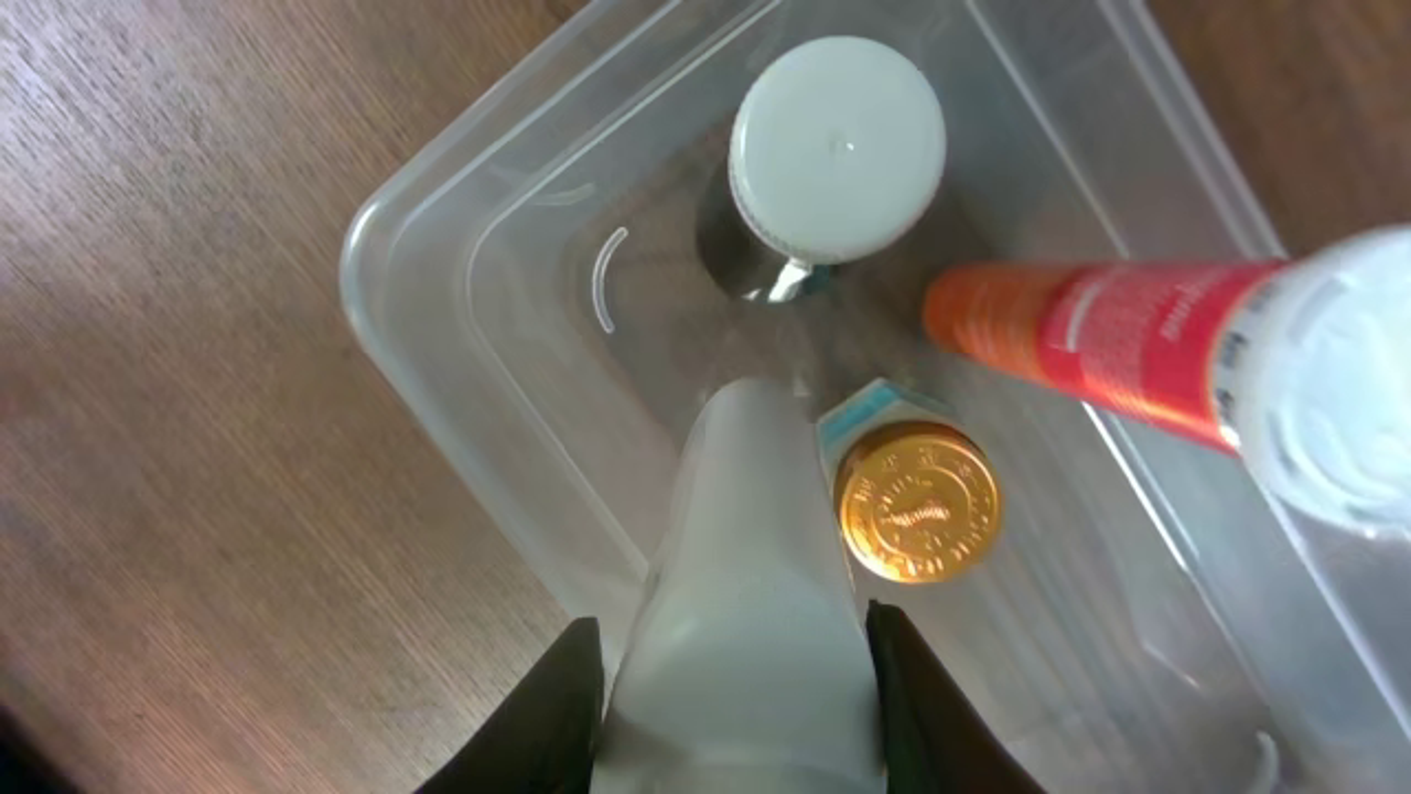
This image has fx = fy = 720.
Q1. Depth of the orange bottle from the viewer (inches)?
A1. 4.6

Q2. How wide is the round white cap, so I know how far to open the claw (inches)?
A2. 1.2

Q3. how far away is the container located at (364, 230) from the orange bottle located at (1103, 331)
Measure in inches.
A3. 7.9

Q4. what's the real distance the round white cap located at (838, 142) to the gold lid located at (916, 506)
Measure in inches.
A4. 3.9

